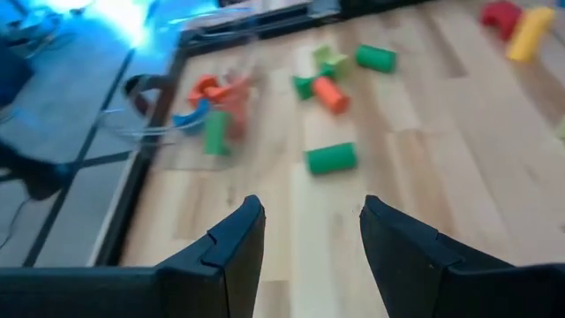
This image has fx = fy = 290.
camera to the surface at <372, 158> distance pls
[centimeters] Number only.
36.2
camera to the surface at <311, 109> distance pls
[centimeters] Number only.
43.7
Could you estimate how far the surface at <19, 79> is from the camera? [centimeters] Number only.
265.5
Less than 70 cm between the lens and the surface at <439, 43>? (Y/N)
Y
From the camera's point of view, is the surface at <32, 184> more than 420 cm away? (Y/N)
N
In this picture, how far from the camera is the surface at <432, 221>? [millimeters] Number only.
300
